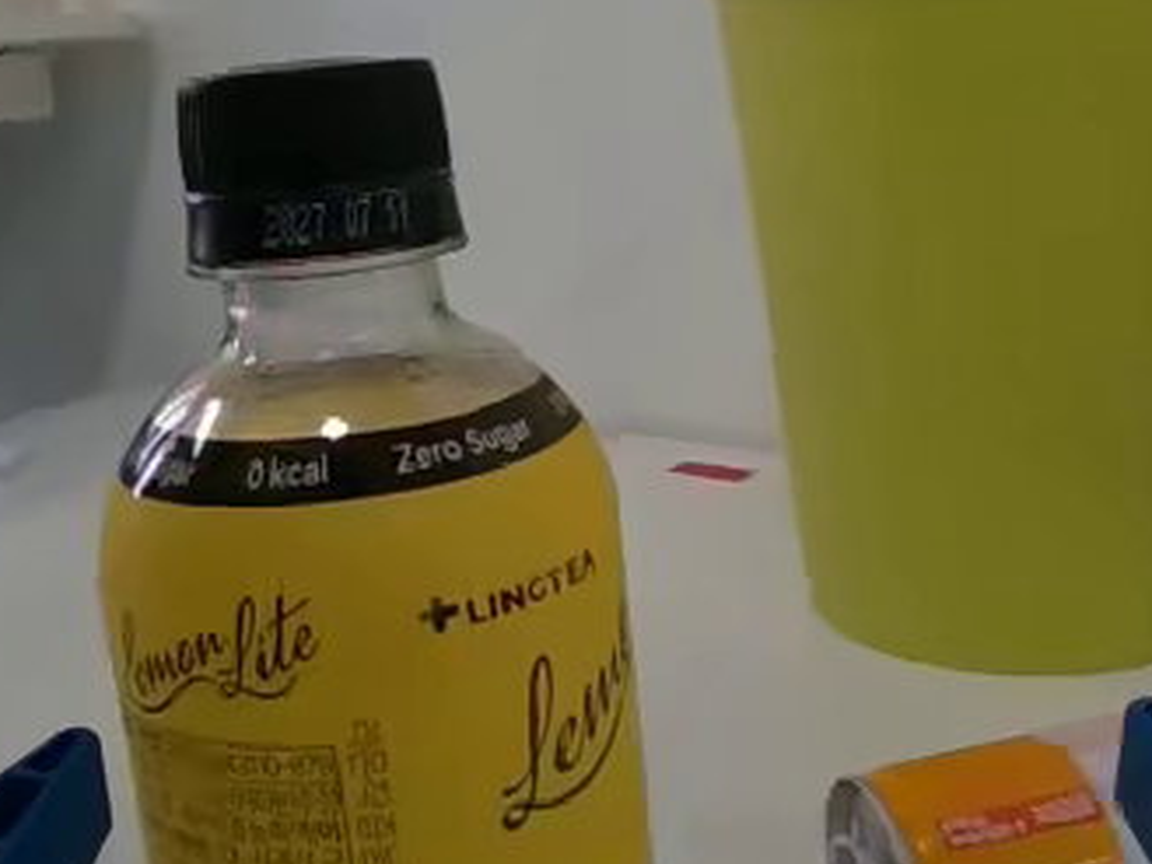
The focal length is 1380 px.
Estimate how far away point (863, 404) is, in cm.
44.9
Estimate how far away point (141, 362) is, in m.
1.069
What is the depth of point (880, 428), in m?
0.447
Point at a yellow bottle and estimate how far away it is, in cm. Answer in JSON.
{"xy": [372, 645], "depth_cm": 14.3}
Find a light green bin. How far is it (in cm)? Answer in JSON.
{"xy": [1024, 288], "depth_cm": 41.1}
